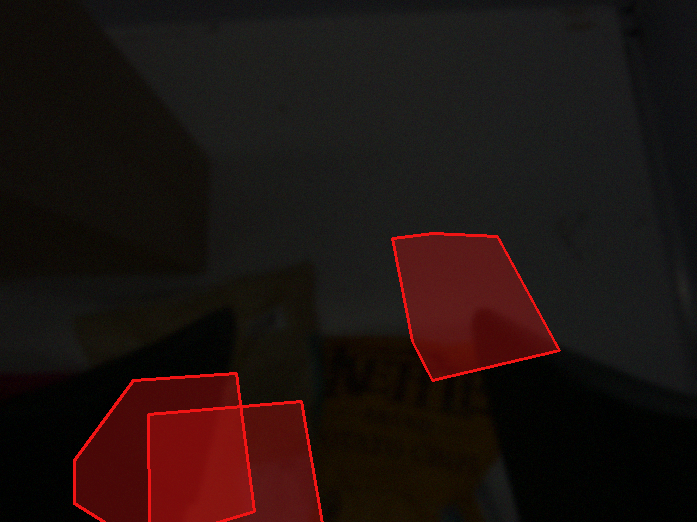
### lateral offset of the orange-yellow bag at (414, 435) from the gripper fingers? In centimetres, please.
right: 4.4 centimetres

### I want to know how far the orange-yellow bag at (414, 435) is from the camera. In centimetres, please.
~32.2 centimetres

